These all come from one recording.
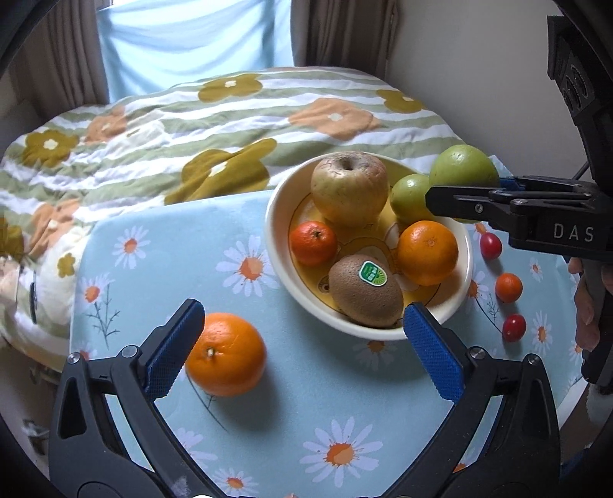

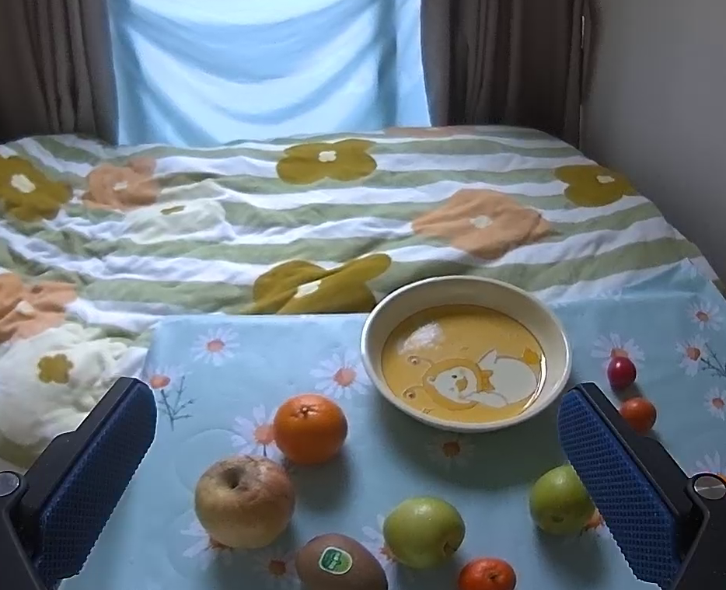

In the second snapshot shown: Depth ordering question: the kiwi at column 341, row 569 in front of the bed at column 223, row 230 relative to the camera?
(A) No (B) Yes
B
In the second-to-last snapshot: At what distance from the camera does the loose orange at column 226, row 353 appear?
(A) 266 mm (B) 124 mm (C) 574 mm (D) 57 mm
B
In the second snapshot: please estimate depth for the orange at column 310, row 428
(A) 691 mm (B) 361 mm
B
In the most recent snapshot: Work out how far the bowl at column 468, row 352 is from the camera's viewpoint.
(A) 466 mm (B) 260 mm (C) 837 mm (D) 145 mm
A
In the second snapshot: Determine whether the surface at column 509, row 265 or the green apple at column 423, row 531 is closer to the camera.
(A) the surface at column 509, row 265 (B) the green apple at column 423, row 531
B
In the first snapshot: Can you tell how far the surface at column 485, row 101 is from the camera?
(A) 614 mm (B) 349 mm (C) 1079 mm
A
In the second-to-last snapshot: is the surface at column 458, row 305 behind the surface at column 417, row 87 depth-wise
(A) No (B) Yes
A
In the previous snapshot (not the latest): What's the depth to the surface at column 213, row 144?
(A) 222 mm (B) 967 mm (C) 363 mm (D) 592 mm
D
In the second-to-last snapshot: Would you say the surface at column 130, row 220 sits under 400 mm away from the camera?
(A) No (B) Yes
B
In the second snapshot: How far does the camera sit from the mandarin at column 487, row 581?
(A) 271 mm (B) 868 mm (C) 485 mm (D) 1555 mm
A
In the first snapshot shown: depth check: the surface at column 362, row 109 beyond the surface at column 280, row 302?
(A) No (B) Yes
B
